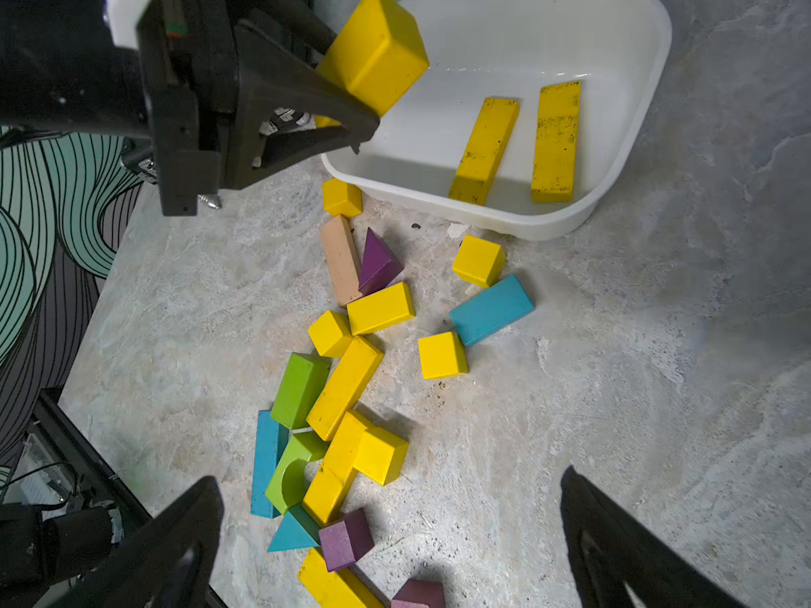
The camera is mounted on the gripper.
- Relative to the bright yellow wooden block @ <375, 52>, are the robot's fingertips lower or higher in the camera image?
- lower
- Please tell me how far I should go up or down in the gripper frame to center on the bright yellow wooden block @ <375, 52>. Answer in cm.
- up 11.3 cm
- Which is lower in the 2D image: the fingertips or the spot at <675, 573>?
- the spot at <675, 573>
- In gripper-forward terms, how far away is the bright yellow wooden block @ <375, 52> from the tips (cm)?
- 12.5 cm
